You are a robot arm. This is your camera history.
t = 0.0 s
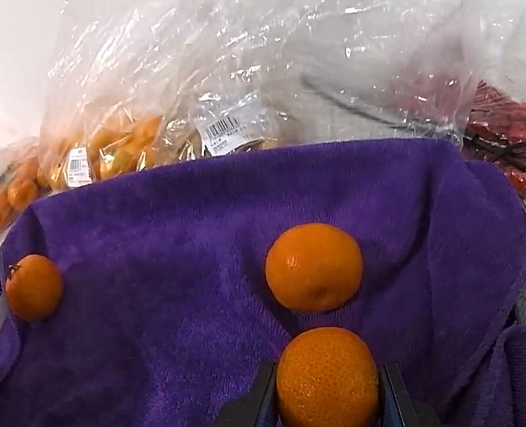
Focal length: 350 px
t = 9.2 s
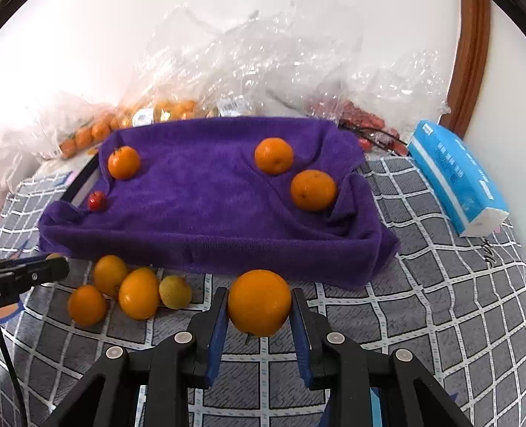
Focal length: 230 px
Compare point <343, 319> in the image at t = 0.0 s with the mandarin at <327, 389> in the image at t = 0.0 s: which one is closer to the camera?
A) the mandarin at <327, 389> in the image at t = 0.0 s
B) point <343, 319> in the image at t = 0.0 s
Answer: A
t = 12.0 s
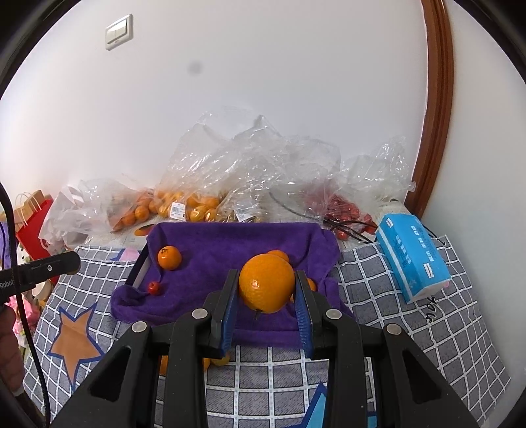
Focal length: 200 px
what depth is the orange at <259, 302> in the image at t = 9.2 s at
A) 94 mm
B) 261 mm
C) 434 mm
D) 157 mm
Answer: A
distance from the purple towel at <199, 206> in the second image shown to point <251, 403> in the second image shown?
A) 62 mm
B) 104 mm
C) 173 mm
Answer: C
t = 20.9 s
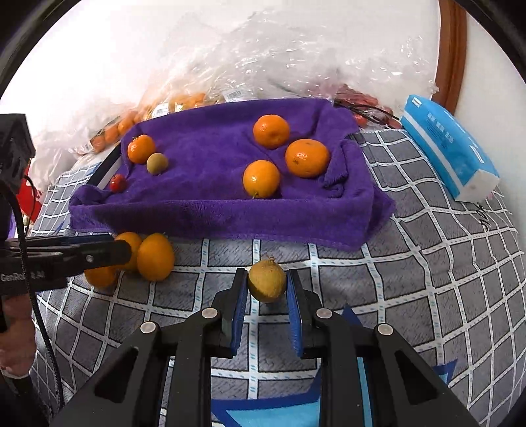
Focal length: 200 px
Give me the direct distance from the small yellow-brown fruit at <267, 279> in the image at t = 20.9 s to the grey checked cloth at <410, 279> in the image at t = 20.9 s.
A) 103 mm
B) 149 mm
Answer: A
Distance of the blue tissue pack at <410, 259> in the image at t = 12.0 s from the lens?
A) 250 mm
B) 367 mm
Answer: A
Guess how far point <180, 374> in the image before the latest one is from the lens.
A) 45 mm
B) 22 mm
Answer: A
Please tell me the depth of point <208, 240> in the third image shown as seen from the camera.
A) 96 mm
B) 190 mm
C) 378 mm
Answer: C
